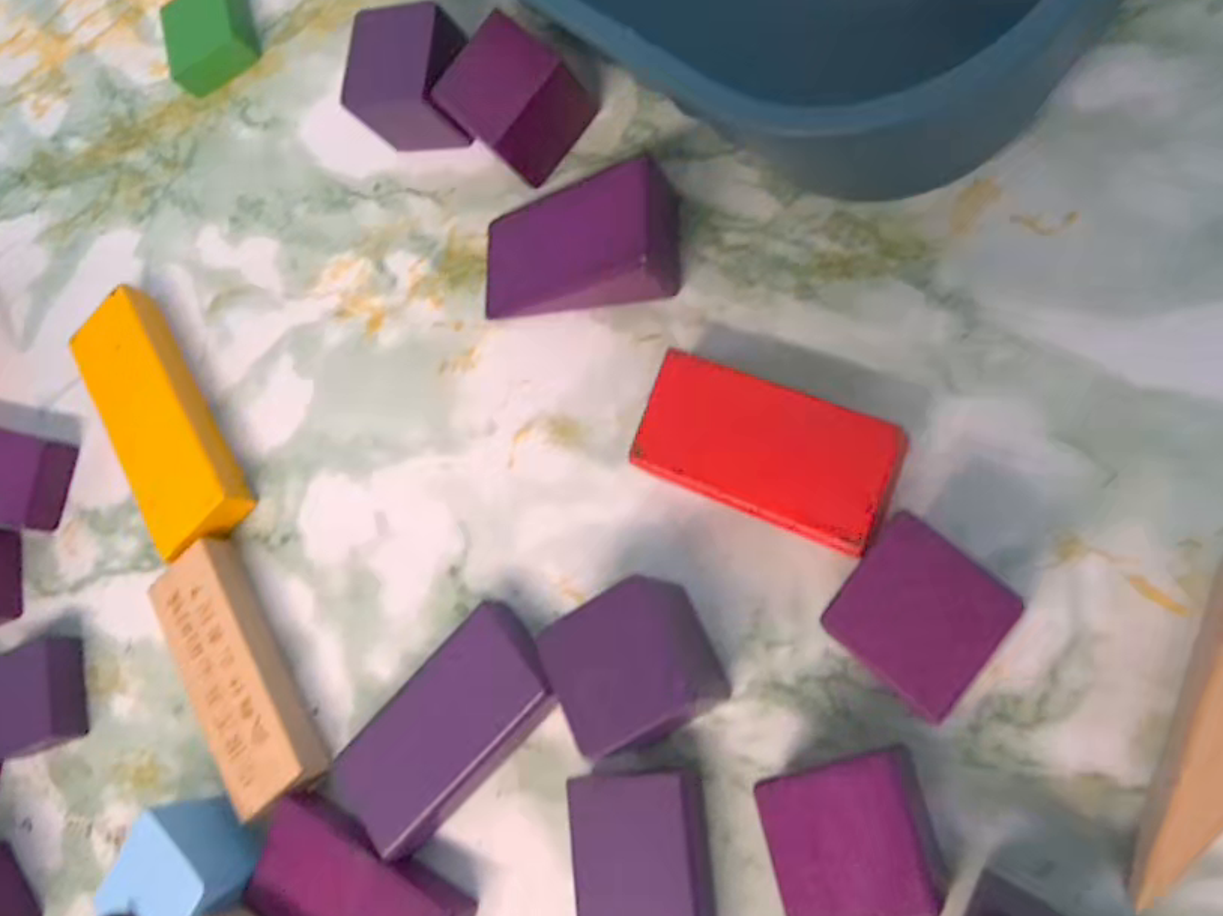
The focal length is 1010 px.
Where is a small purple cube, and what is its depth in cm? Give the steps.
Location: (924, 613)
Endpoints: (875, 675), (964, 553)
Span in the image = sqrt((964 - 875)^2 + (675 - 553)^2) = 151 px
True span ≈ 2.9 cm
Distance = focal length * true span / span in the image = 1010 * 2.9 / 151 = 19.4 cm
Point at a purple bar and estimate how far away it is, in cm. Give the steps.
Location: (463, 712)
Endpoints: (400, 689), (487, 774)
Span in the image = sqrt((487 - 400)^2 + (774 - 689)^2) = 122 px
True span ≈ 3.0 cm
Distance = focal length * true span / span in the image = 1010 * 3.0 / 122 = 24.8 cm
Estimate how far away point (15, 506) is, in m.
0.333
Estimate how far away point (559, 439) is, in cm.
27.3
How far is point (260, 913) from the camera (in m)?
0.263
